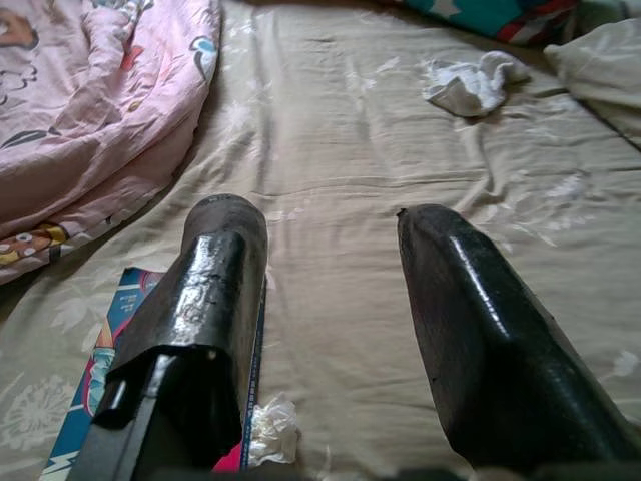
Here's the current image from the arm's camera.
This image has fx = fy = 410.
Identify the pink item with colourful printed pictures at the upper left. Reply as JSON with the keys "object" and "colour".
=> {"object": "blanket", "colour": "pink"}
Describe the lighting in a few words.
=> Dim, soft light, brighter toward the top
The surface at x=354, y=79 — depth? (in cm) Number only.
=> 70.8
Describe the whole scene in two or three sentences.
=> Two dark, glossy gripper fingers reach in from the bottom of the view over a wrinkled beige sheet with a pale floral pattern. A pink patterned blanket lies at the upper left, a flat blue item with colourful printing lies under the left finger, and crumpled white pieces lie near the left finger and at the upper right. More fabric, some of it teal and red and some of it pale, is partly visible at the top right.
